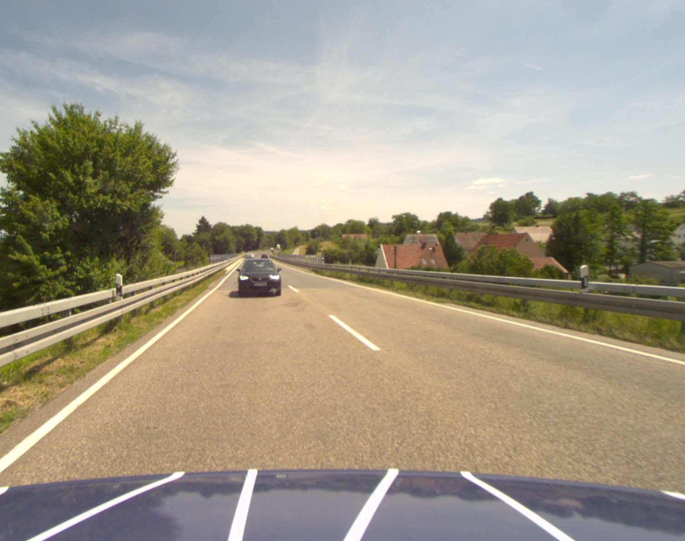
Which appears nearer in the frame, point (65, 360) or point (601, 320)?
point (65, 360)

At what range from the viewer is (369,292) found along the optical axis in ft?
64.2

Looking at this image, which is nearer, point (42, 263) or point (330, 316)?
point (330, 316)

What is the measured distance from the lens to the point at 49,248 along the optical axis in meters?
16.0

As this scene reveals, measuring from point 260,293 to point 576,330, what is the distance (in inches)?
483

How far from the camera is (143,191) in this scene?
1772cm

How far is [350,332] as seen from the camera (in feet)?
30.3

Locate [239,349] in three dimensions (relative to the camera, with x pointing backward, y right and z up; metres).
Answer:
(-7.40, -1.92, -1.44)

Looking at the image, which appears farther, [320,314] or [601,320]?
[320,314]

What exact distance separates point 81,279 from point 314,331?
12.1 m

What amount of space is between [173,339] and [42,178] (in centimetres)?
1418

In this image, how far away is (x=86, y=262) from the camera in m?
16.7

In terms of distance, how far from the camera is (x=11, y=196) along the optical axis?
14.6m

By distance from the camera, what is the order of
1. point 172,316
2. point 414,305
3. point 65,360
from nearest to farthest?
1. point 65,360
2. point 172,316
3. point 414,305

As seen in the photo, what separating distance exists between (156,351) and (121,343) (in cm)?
109

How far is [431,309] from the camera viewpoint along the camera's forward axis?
539 inches

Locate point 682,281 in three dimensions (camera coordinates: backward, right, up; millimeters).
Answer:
(-90891, 59568, -1944)

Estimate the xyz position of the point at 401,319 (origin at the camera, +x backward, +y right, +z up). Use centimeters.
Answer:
(-1133, 137, -125)

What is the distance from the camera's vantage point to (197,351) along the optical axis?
7196 mm

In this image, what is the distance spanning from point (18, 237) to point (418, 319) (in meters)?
16.0

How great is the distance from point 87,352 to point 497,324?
9074 mm

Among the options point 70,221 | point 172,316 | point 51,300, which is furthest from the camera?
point 70,221

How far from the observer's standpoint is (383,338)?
28.6 ft
